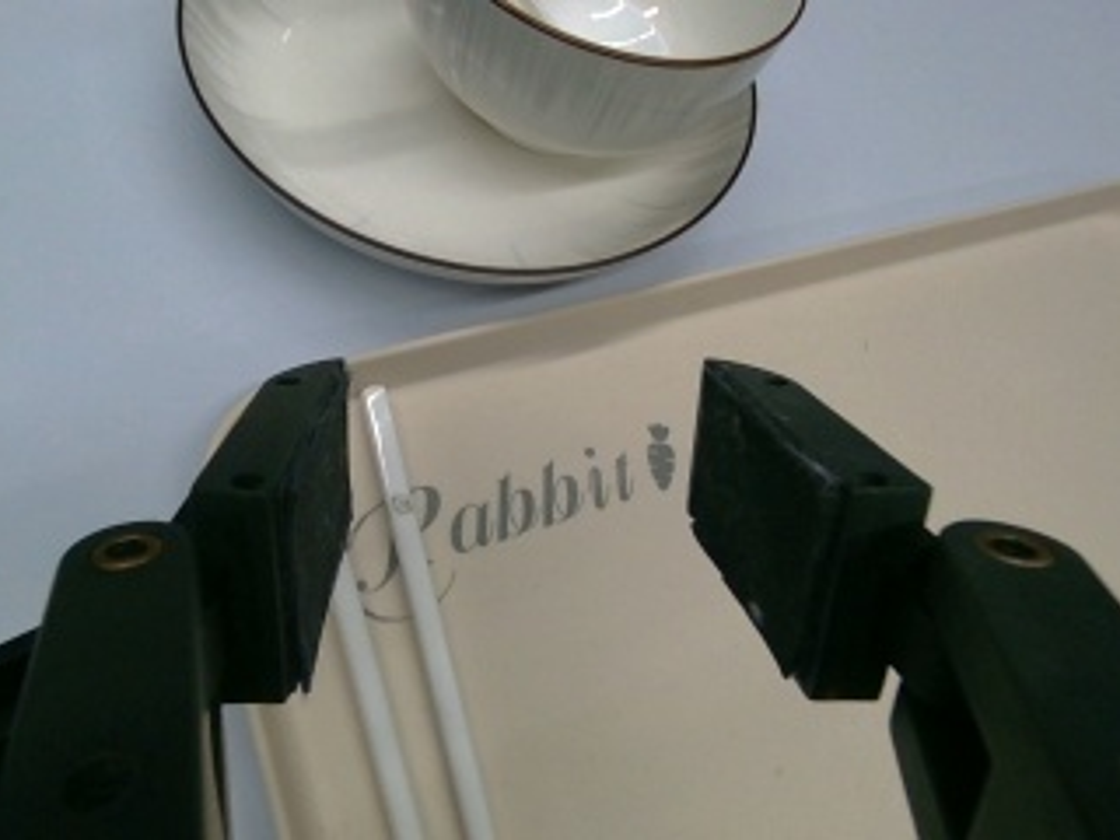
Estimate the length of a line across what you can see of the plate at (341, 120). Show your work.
Actual size ≈ 15.1 cm
Opposite edges: (193, 83), (706, 209)
Apparent size = √((706 - 193)² + (209 - 83)²) = 528 px
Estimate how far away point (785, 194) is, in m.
0.27
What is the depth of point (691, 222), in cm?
21.8
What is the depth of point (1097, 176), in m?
0.31
